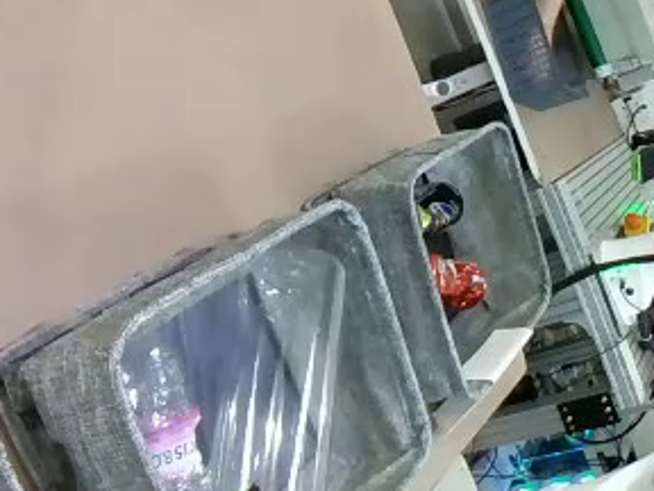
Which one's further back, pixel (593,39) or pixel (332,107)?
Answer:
pixel (593,39)
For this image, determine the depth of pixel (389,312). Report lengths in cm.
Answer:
63.6 cm
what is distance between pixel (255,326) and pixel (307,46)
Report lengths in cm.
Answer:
34.0 cm
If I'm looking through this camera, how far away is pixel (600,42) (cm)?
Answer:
189.0 cm
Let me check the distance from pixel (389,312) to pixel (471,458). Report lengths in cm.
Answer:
169.3 cm
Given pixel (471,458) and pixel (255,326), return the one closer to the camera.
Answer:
pixel (255,326)
